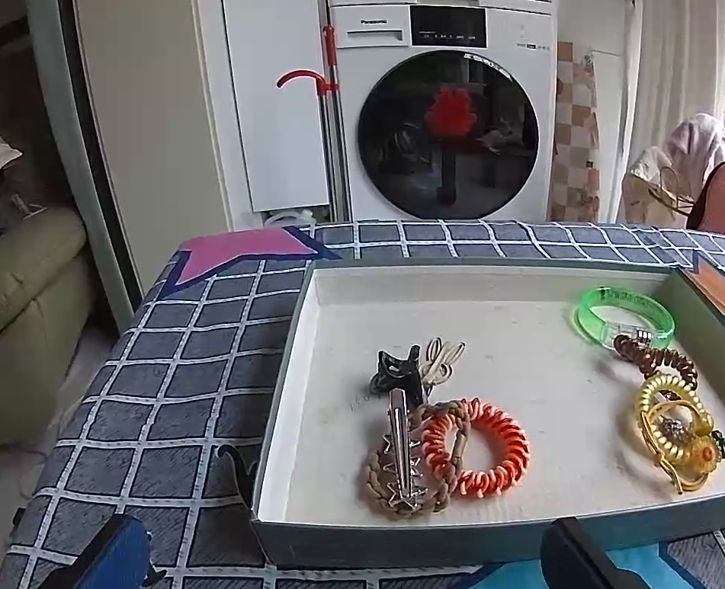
1. is pixel (713, 155) closer than 2m to the camera
(yes/no)
Yes.
2. Let me know the depth of pixel (372, 353). Roughly is fine. Use a full sentence.
From the lens, pixel (372, 353) is about 0.29m away.
3. Estimate depth: pixel (617, 62). Roughly is fine. Use a full sentence.
Pixel (617, 62) sits 1.24m from the camera.
4. Along the viewing direction, how far away is pixel (683, 372)? Roughly is fine. Use a full sentence.
Pixel (683, 372) appears at a camera distance of 0.24m.
5. What is the direct line distance between pixel (713, 155) and pixel (293, 192)? Roughly is fine. Use a full sentence.
Going straight from pixel (713, 155) to pixel (293, 192) covers 1.09m.
